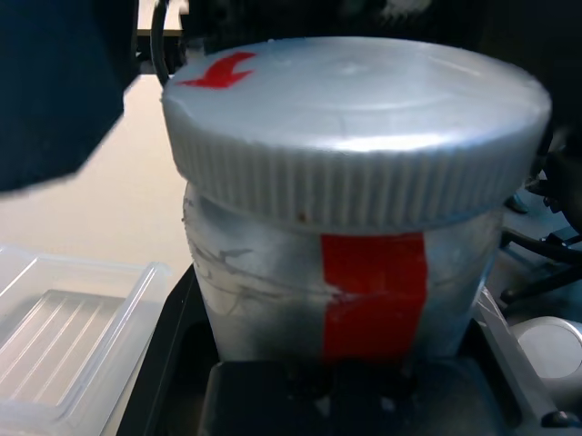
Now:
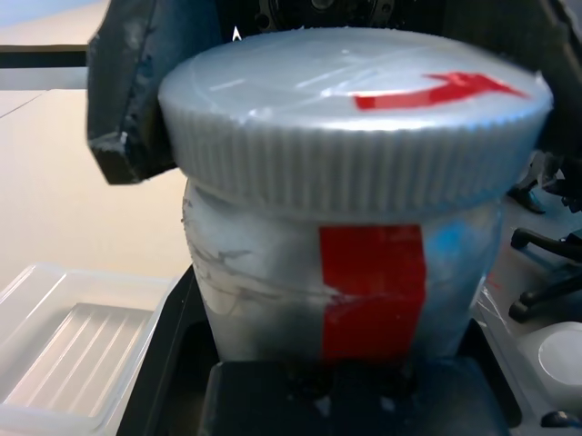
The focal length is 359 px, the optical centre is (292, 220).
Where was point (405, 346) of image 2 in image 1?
on the gripper
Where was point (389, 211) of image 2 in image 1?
moved
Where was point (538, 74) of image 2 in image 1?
moved
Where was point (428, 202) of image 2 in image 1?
moved
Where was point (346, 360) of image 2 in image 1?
on the gripper
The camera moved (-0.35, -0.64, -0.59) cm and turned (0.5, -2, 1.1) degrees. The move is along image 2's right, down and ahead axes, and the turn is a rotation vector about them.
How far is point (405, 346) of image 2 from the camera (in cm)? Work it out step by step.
In image 1: it moves with the camera, so can't triangulate
Depth ~ 6.7 cm
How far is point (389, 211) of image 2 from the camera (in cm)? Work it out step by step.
In image 1: it moved, so can't triangulate
Depth ~ 5.3 cm
